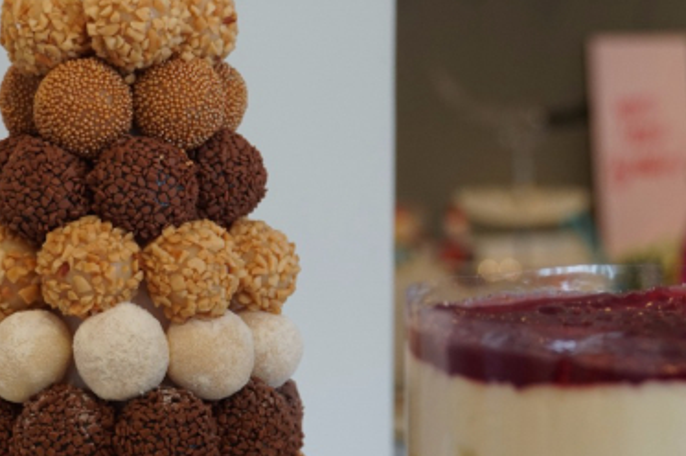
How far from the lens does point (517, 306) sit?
23.5 inches

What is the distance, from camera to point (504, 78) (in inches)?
124

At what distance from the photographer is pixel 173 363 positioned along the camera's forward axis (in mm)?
644

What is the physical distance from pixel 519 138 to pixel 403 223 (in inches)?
19.7

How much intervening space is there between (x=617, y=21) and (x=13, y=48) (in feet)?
9.26

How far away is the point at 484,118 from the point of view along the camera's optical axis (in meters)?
3.11

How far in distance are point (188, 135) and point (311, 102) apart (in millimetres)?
388

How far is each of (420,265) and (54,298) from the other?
1455mm

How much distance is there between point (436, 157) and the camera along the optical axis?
3.07 m

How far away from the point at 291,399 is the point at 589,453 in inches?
9.5

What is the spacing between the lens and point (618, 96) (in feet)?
10.7

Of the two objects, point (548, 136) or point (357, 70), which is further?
point (548, 136)

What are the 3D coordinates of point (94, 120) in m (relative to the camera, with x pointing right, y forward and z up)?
(-0.12, 0.63, 0.05)

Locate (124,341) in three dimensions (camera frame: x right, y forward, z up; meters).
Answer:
(-0.10, 0.62, -0.05)

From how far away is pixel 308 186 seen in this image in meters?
1.04

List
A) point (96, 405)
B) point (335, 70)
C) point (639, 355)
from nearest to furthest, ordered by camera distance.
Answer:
point (639, 355), point (96, 405), point (335, 70)

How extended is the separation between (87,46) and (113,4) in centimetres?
3

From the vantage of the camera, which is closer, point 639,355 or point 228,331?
point 639,355

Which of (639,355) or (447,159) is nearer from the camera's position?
(639,355)

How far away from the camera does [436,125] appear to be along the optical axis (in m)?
3.07

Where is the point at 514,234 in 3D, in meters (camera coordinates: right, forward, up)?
(0.38, 3.08, -0.01)

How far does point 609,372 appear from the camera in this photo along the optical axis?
49 cm

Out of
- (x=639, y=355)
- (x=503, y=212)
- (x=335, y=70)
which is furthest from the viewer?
(x=503, y=212)
